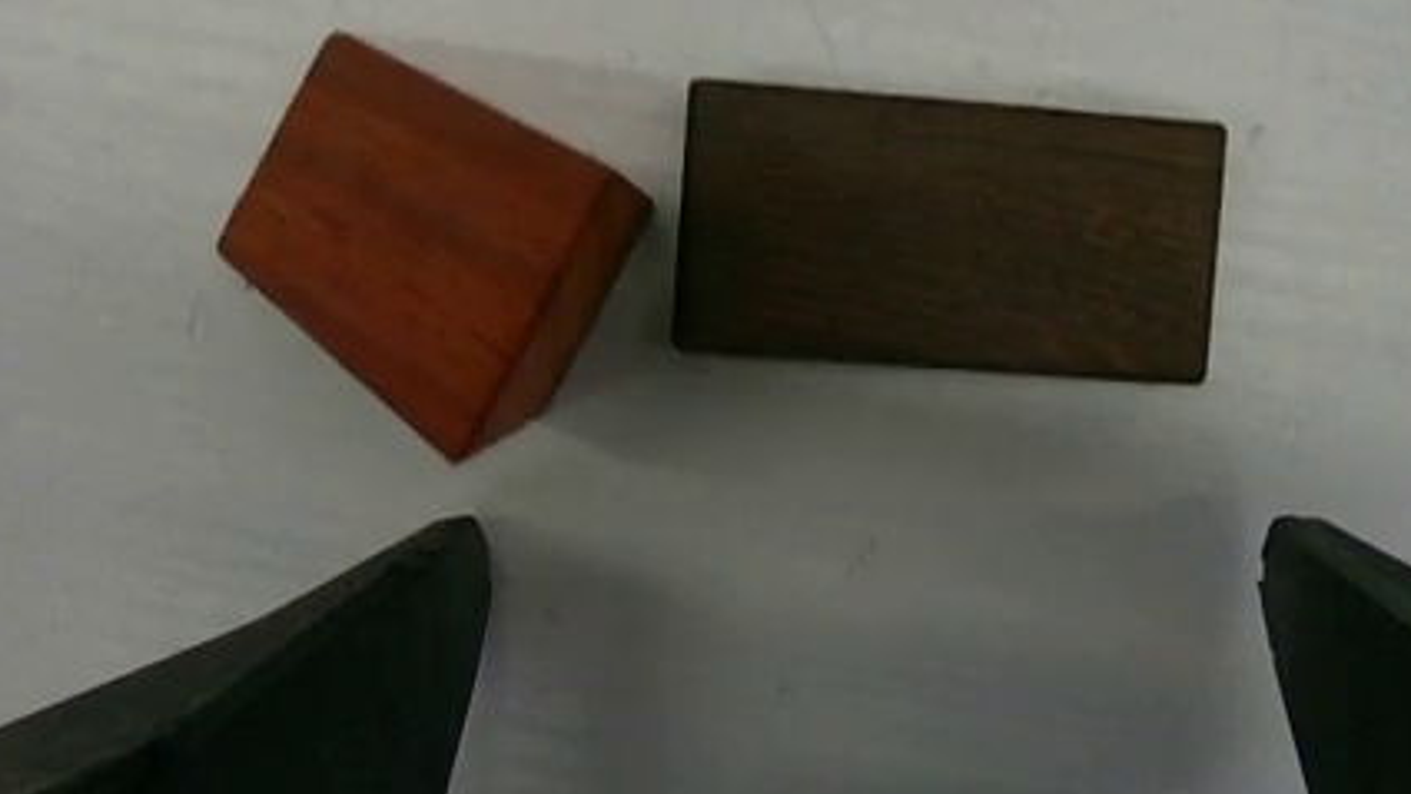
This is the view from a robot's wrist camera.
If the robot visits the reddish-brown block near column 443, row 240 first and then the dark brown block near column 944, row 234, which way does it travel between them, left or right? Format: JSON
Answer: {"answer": "right"}
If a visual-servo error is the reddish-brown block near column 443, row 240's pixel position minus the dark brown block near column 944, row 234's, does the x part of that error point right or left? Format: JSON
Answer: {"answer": "left"}
